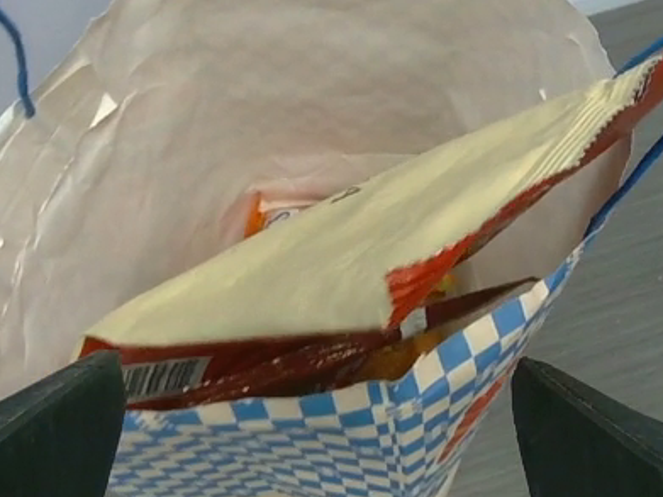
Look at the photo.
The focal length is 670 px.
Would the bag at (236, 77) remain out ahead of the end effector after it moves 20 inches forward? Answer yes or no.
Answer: no
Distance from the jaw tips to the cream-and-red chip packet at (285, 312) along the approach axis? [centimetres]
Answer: Estimated 2.9 centimetres.
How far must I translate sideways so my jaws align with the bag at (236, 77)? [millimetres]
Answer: Maybe 54 millimetres left.
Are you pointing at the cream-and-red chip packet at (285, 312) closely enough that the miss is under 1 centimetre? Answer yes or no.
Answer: no
